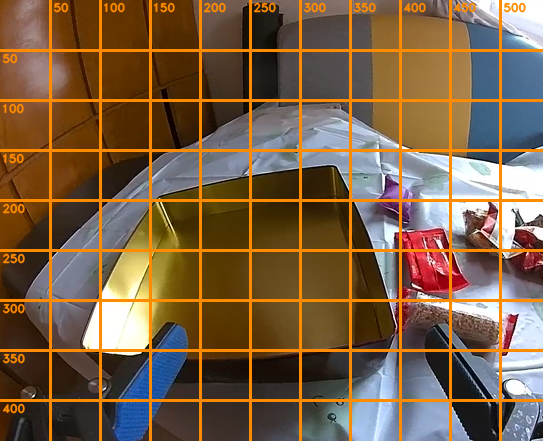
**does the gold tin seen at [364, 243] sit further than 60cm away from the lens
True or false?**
false

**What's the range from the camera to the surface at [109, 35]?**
77.3cm

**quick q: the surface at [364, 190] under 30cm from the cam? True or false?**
false

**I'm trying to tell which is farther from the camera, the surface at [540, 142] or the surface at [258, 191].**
the surface at [540, 142]

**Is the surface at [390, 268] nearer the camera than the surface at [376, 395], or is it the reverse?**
the surface at [376, 395]

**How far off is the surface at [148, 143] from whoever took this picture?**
110.3cm

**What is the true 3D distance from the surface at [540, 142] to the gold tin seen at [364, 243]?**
108.8cm

